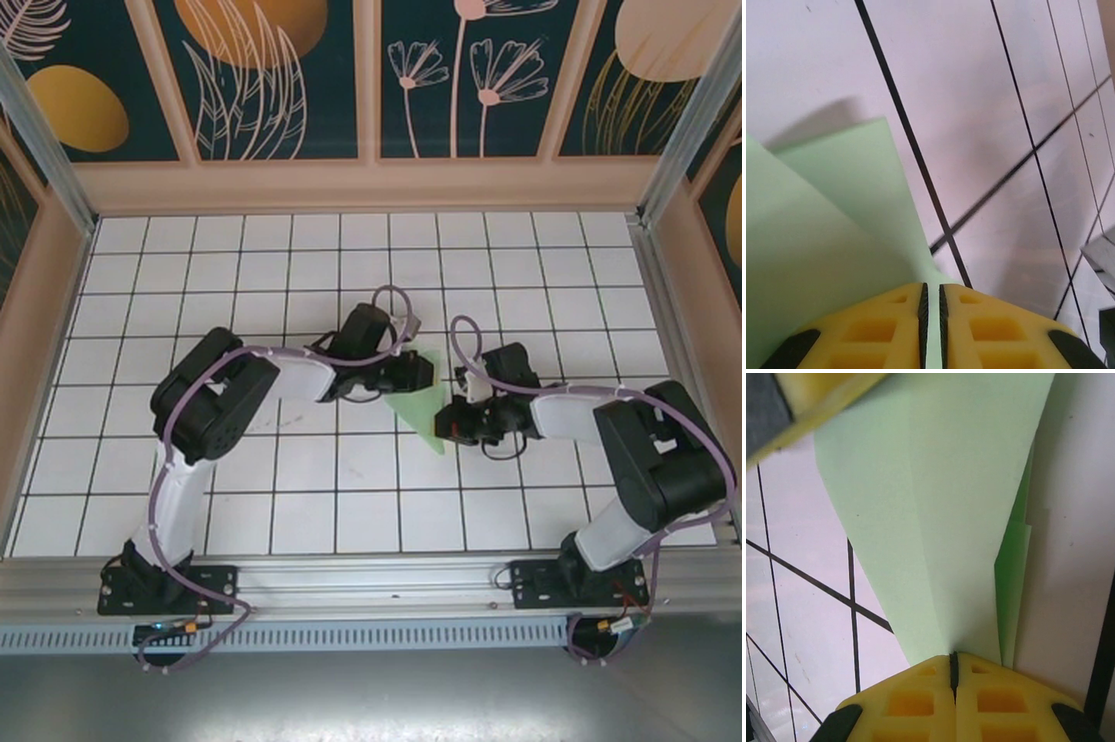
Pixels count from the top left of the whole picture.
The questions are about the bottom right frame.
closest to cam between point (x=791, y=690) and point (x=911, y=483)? point (x=911, y=483)
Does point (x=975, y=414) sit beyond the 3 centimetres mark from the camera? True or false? True.
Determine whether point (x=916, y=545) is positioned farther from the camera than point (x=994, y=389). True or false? True.
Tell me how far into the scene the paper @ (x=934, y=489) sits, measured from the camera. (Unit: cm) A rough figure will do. 8
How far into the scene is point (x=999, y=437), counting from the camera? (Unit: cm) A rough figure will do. 7
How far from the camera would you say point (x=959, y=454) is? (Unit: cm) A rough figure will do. 7
